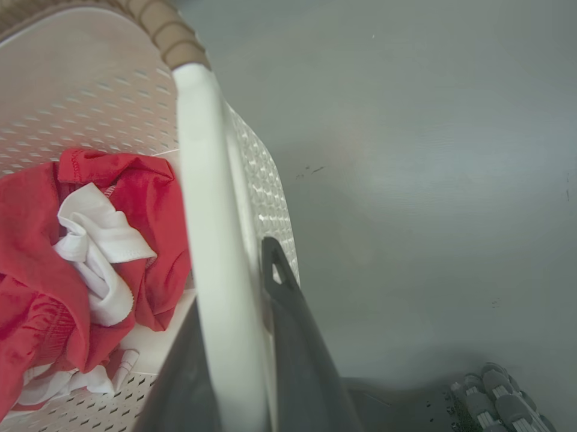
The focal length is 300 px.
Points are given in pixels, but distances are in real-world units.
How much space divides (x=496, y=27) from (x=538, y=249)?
0.23 m

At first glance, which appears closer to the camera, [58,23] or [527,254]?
[58,23]

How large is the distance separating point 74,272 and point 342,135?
314 mm

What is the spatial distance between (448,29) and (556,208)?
21.8 cm

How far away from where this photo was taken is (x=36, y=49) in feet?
0.41

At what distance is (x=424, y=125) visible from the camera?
35.4cm

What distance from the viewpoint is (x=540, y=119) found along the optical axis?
12.52 inches

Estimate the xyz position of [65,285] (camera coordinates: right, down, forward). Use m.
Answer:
(-0.129, 0.040, 0.158)

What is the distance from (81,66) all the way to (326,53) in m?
0.30

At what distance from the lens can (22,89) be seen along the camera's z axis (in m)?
0.14

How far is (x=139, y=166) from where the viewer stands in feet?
0.72

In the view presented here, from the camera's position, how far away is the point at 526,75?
1.053 ft

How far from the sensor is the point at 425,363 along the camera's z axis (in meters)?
0.34

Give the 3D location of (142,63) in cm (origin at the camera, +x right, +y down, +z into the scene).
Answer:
(-7.1, -7.5, 14.4)

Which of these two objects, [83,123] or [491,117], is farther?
[491,117]

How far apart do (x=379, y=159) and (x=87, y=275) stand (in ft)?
1.05

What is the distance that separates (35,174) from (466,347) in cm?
43.0

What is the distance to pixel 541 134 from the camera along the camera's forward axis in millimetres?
318

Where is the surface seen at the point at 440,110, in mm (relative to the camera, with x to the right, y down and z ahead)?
(166, -116, 349)

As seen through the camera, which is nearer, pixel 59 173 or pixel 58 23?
pixel 58 23

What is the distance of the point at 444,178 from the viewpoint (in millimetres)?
345

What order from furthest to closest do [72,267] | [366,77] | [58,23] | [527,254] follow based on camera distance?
[366,77]
[527,254]
[72,267]
[58,23]

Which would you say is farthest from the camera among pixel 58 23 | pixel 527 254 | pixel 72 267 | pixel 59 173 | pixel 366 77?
pixel 366 77
